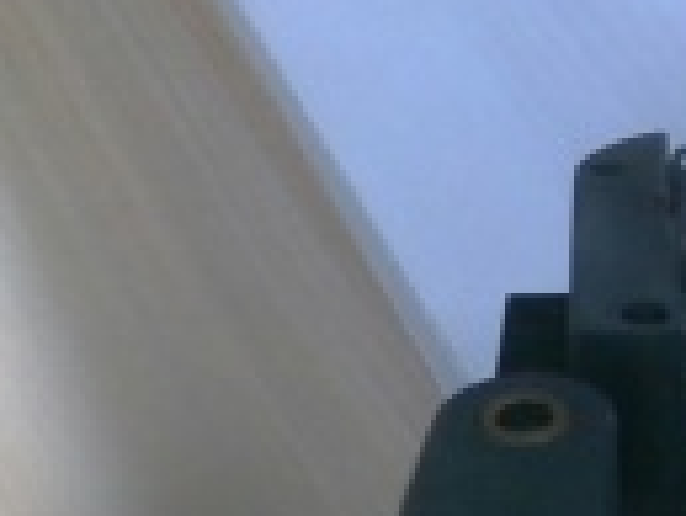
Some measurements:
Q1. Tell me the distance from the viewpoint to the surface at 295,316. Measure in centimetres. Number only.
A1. 19.8

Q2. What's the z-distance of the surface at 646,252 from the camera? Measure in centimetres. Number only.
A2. 8.7

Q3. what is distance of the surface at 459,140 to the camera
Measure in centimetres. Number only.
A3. 20.1

